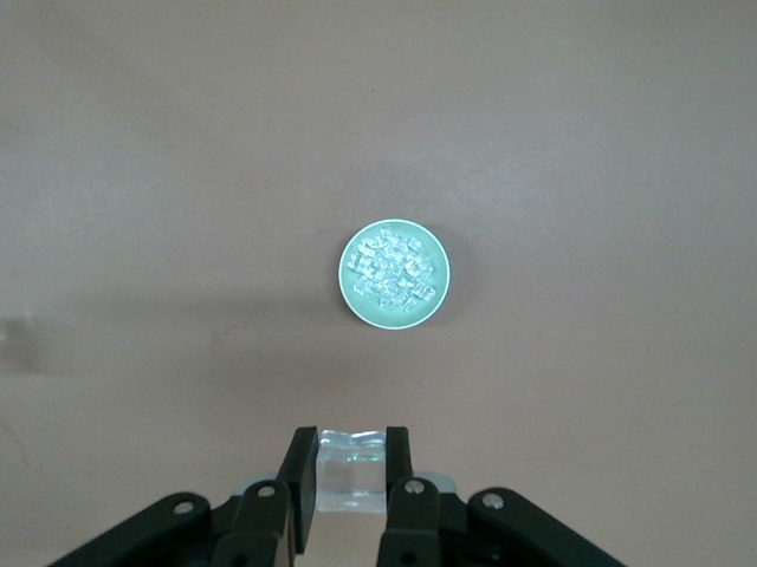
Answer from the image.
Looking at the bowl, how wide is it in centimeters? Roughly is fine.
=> 14
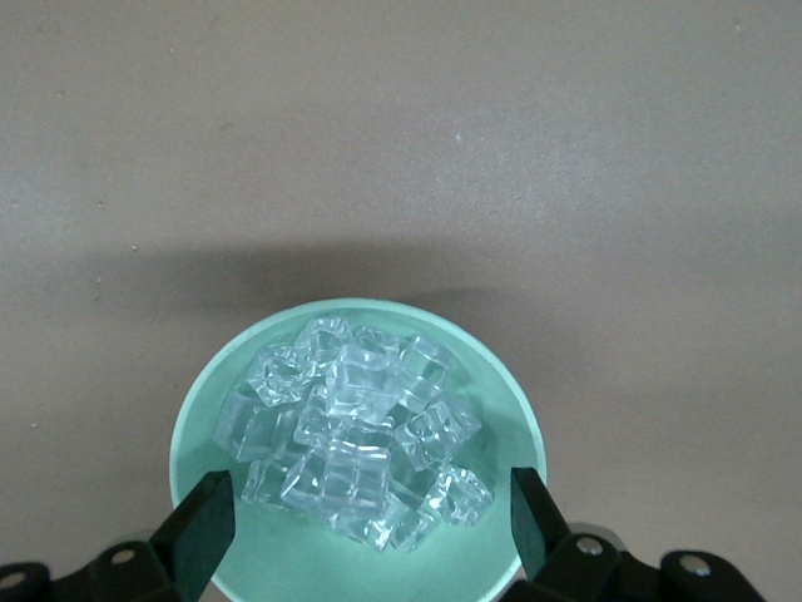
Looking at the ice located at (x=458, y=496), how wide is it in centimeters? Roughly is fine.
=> 2
